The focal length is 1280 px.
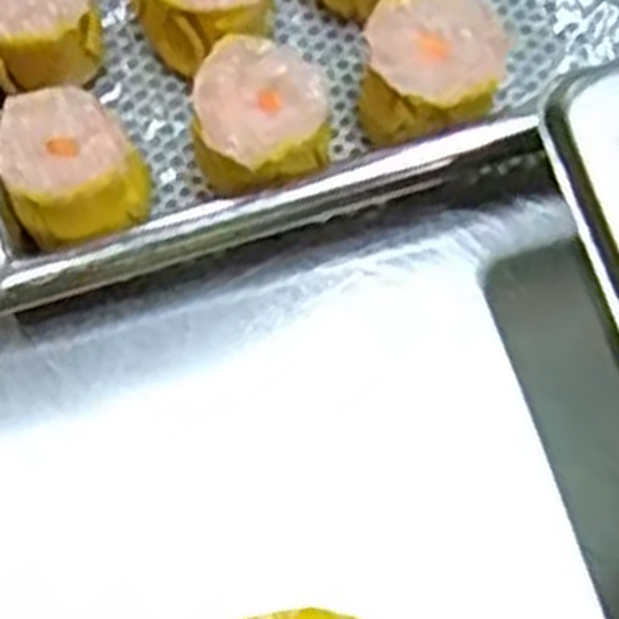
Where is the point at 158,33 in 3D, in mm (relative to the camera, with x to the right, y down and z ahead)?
(-41, -75, 354)

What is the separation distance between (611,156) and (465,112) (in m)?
0.06

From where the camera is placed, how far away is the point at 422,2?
0.33m

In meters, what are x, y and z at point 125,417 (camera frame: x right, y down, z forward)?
(-0.051, 0.030, 0.352)

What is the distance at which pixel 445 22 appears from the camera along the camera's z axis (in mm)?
330

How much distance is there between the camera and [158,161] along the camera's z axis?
35.4 centimetres

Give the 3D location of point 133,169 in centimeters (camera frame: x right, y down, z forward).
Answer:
(-4.5, -3.5, 32.7)

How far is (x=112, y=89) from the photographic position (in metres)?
0.36

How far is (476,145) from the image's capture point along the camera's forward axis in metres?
0.33

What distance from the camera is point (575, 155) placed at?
11.11 inches

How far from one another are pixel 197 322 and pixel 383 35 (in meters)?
0.09

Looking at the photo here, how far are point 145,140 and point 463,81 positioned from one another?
0.300ft

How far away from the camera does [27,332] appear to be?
1.116ft

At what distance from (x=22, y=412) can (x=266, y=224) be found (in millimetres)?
85

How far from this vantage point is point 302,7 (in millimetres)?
369

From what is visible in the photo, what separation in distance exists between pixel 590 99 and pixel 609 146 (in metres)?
0.01

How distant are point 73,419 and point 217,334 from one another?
4.6 cm

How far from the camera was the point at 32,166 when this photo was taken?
12.56 inches
